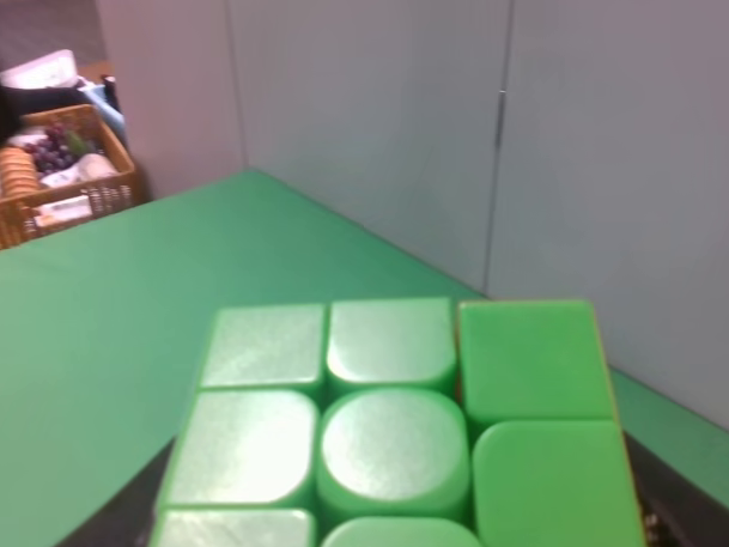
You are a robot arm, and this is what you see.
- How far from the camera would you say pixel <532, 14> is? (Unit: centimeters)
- 46.8 centimeters
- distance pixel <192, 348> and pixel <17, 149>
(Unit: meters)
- 0.796 meters
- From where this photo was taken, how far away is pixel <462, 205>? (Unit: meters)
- 0.583 meters
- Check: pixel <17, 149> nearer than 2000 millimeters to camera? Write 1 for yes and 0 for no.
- 1
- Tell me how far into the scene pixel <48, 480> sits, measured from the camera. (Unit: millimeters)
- 461 millimeters
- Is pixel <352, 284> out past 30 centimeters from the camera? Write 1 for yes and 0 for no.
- 1
